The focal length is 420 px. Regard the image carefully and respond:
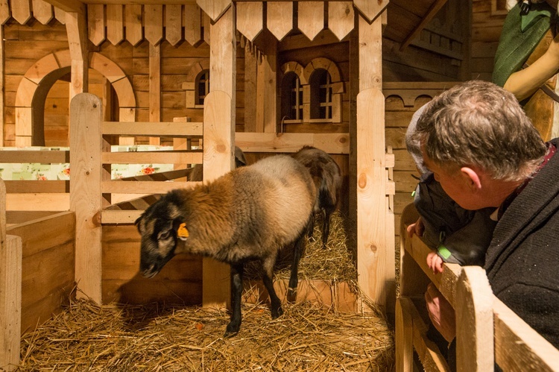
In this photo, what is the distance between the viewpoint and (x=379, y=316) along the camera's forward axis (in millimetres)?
3648

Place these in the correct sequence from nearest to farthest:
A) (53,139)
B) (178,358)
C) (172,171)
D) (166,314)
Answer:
(178,358) → (166,314) → (172,171) → (53,139)

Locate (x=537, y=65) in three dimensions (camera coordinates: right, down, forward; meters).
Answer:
(1.44, -0.67, 2.33)

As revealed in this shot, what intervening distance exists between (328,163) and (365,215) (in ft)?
5.35

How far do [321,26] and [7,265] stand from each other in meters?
3.06

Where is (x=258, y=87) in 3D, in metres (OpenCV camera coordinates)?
(-0.36, -1.67, 7.09)

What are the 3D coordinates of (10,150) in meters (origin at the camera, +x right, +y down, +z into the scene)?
(-2.53, -0.33, 3.94)

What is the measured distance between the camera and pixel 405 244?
244cm

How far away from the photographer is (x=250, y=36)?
150 inches

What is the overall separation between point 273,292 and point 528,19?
2739 millimetres

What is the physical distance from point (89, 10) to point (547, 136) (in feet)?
18.4

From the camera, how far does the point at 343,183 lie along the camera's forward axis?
613 cm

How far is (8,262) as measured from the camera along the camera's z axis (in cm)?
260

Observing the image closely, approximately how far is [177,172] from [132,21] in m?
2.26

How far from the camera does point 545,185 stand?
122cm

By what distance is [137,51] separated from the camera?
27.0 ft

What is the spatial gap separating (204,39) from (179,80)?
2.51 metres

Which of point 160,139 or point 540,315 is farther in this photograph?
point 160,139

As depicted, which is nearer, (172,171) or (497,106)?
(497,106)

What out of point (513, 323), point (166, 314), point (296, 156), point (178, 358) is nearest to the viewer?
point (513, 323)

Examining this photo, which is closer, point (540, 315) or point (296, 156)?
point (540, 315)

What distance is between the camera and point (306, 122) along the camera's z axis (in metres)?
6.83

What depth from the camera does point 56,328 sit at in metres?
3.29
